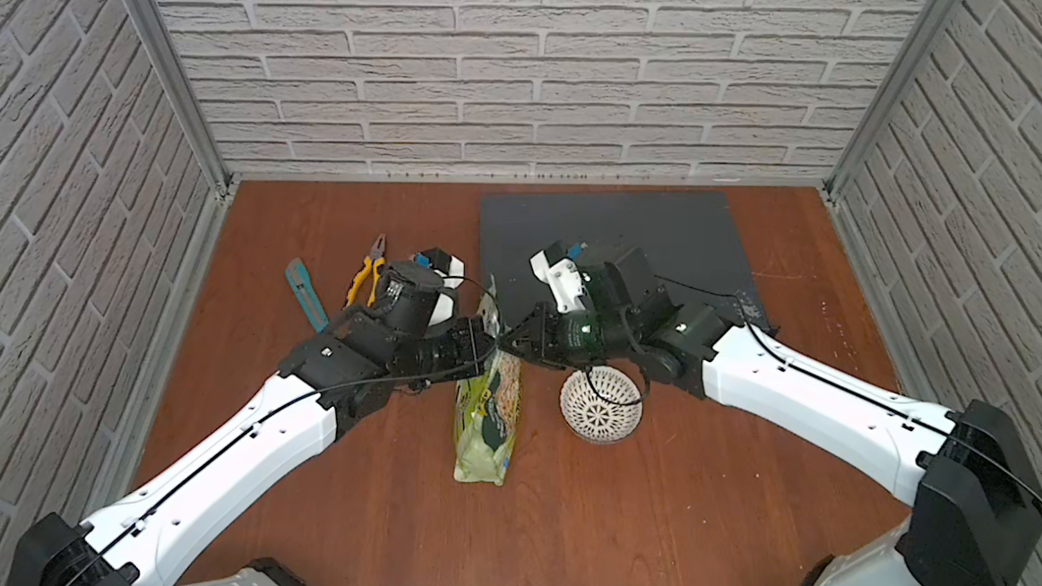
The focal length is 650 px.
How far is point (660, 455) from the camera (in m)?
0.90
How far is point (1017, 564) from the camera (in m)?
0.45
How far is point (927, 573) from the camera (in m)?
0.47
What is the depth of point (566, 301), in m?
0.73
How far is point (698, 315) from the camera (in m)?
0.62
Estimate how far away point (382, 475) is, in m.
0.88
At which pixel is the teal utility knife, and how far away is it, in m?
(304, 284), 1.065 m
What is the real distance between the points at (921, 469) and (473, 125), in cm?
88.1
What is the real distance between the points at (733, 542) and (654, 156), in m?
0.68
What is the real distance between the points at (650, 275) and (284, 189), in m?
0.82
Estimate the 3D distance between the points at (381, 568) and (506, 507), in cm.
17.4
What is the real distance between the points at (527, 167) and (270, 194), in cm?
48.9
